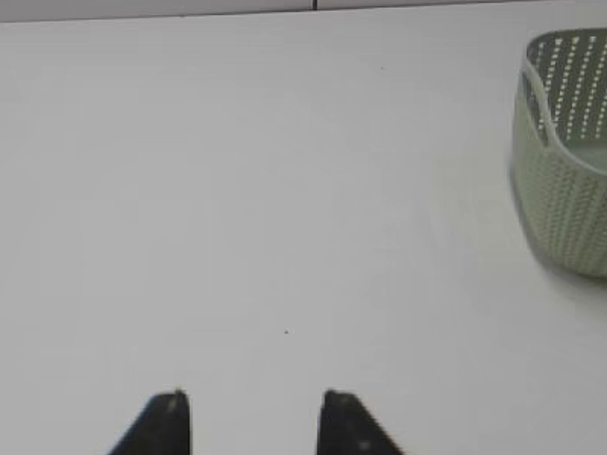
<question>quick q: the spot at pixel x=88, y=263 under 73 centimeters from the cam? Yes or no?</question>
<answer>Yes.</answer>
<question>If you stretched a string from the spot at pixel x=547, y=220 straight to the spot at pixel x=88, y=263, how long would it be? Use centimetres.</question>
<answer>Around 26.7 centimeters.</answer>
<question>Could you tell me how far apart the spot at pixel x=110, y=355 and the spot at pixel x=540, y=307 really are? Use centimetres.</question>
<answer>Around 24.3 centimeters.</answer>
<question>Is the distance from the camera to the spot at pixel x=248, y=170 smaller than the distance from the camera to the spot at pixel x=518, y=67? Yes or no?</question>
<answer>Yes.</answer>
